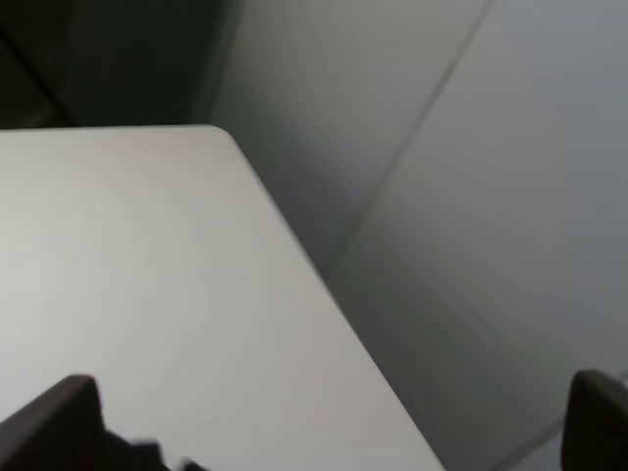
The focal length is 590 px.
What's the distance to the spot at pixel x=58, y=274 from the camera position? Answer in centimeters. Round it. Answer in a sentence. The estimated depth of the spot at pixel x=58, y=274 from the camera is 61 cm.
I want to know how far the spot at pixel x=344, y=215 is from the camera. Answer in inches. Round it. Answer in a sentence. From the viewpoint of this photo, the spot at pixel x=344, y=215 is 37 in away.
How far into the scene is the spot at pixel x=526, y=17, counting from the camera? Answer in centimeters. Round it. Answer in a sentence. The distance from the camera to the spot at pixel x=526, y=17 is 62 cm.
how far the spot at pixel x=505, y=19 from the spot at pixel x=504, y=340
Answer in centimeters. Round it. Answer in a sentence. The estimated distance from the spot at pixel x=504, y=340 to the spot at pixel x=505, y=19 is 38 cm.
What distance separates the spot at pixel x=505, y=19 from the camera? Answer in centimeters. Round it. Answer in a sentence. The camera sees the spot at pixel x=505, y=19 at a depth of 64 cm.
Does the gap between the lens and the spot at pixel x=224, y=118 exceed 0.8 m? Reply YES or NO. YES
